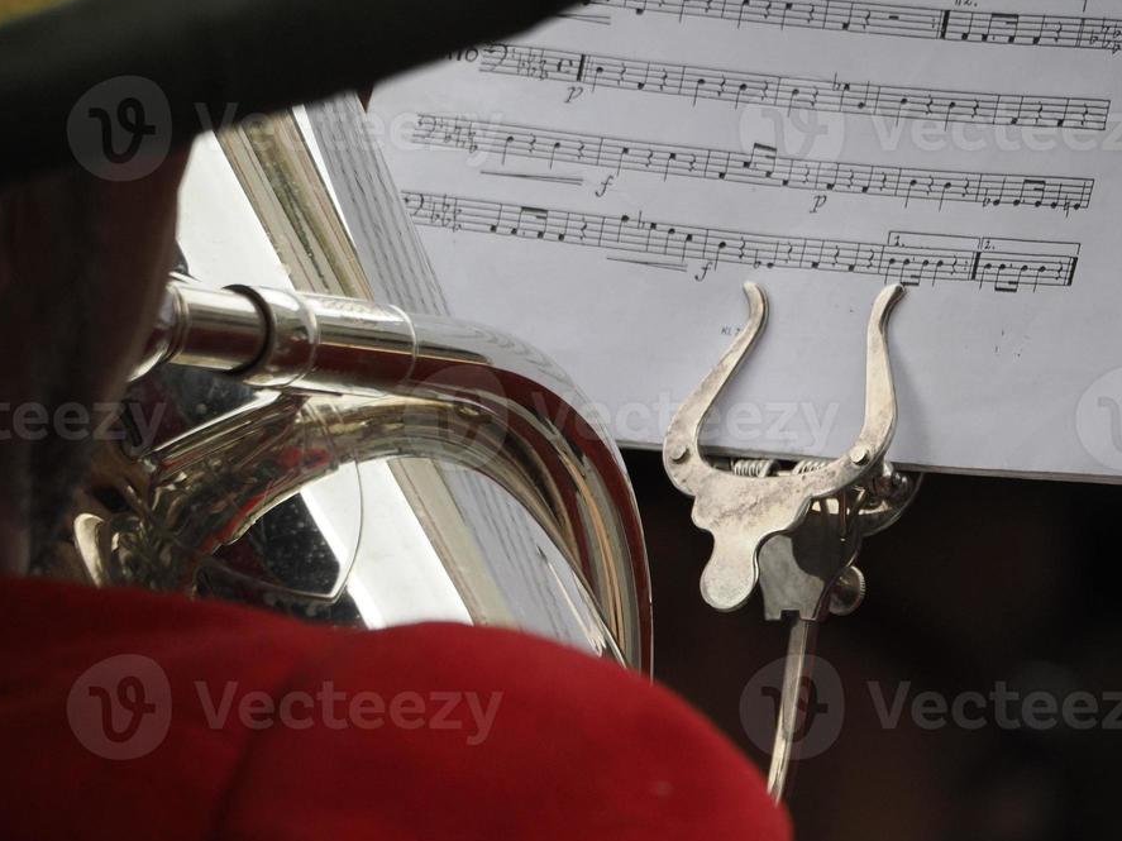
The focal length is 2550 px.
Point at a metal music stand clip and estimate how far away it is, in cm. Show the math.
Location: (791, 515)
Edge pixels: (762, 291), (772, 792)
Apparent size = √((772 − 762)² + (792 − 291)²) = 501 px
Real size ≈ 10.3 cm
Depth = focal length × real size / apparent size = 2550 × 10.3 / 501 = 52.4 cm
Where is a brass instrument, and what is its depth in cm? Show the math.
Location: (345, 420)
Edge pixels: (132, 400), (643, 534)
Apparent size = √((643 − 132)² + (534 − 400)²) = 528 px
Real size ≈ 9.1 cm
Depth = focal length × real size / apparent size = 2550 × 9.1 / 528 = 43.9 cm
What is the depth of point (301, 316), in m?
0.41
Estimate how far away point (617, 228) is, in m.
0.53
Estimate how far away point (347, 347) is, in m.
0.42
